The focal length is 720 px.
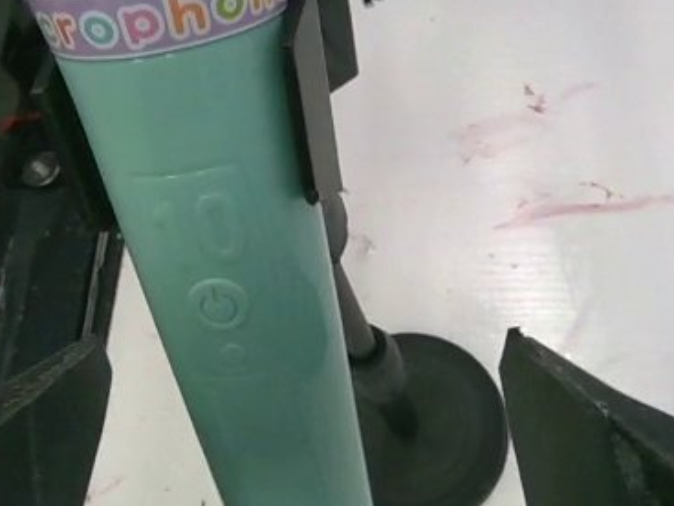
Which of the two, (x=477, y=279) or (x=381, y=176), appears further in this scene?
(x=381, y=176)

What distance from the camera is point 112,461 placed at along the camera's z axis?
1.413 feet

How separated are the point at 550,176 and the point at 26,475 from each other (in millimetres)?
399

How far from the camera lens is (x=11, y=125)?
55.8 centimetres

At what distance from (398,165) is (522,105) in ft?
0.30

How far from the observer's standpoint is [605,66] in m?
0.48

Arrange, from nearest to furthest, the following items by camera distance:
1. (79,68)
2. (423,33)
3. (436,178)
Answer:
(79,68), (436,178), (423,33)

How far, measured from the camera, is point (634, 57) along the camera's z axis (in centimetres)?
47.9

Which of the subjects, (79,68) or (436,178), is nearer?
(79,68)

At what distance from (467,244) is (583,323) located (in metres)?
0.08

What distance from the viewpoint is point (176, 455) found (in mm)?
424

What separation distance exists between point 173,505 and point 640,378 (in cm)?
27.2

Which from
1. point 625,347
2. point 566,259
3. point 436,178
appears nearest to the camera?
point 625,347

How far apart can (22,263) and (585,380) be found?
47.2cm

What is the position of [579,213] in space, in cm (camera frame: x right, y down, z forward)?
(14.8, -2.4, 44.0)

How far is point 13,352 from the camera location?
18.77 inches

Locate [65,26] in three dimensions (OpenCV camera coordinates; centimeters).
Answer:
(-4.1, -3.4, 10.9)

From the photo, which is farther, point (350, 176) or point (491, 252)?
point (350, 176)

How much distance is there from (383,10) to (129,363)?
31.5 centimetres

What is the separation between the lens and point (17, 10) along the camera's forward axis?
174mm

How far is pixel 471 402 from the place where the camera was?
0.39 m

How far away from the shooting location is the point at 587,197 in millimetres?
443

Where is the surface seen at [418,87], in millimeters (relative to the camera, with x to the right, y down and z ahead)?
(57, -116, 505)
